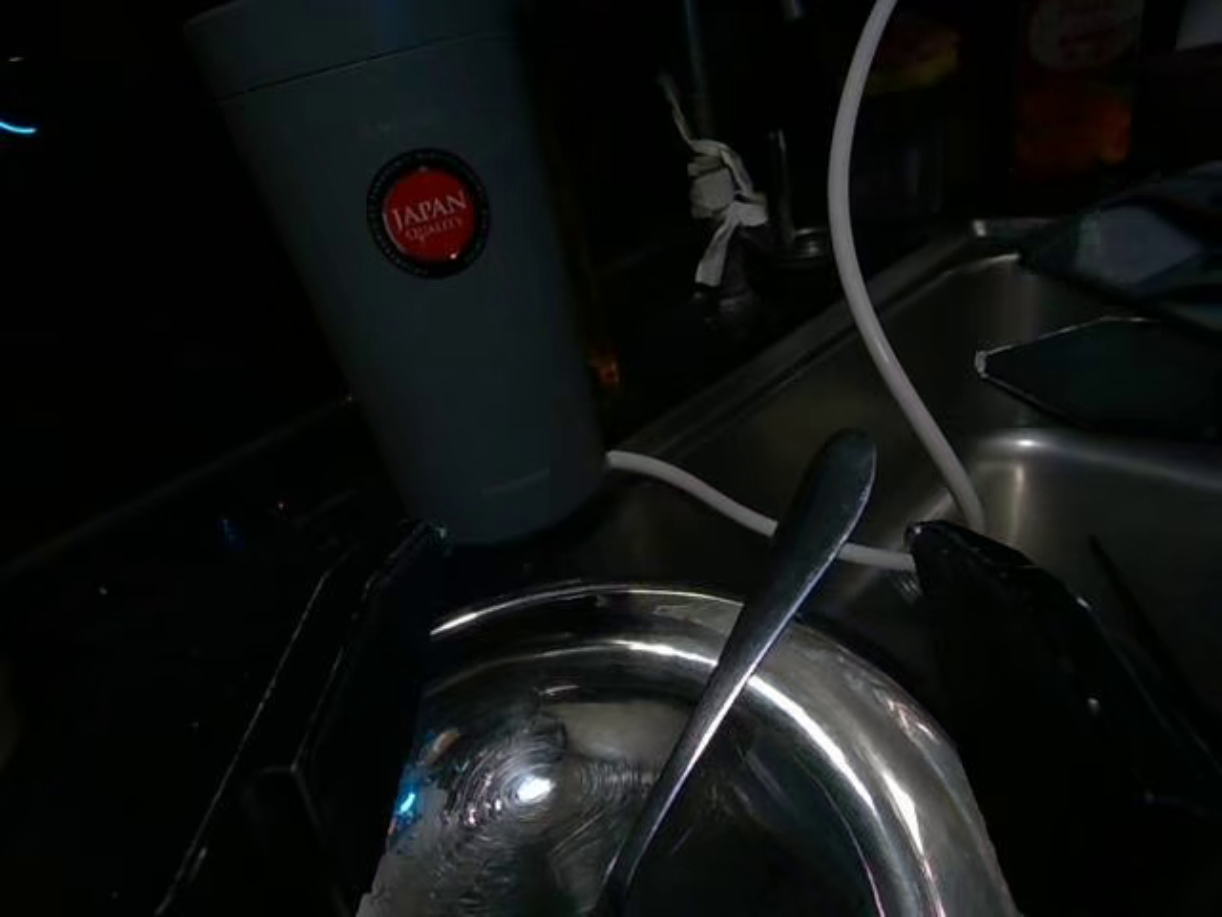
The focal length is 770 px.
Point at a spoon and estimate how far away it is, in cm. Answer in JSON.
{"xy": [833, 491], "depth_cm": 16.7}
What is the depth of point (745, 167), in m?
0.543
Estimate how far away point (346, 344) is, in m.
0.344
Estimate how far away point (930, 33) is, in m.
0.634
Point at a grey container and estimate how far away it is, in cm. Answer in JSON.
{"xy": [354, 104], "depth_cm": 28.5}
